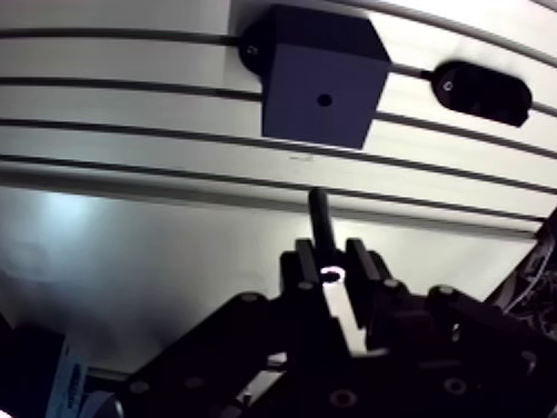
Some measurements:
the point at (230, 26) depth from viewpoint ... 303 mm
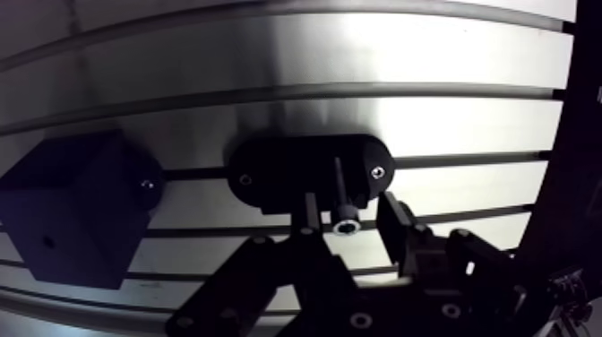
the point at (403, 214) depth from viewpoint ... 150 mm
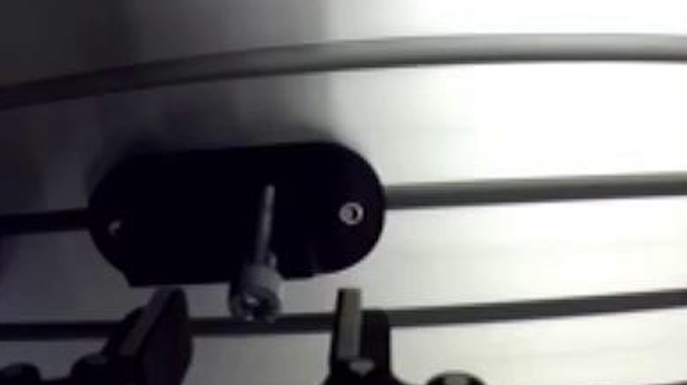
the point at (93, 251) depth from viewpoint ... 246 mm
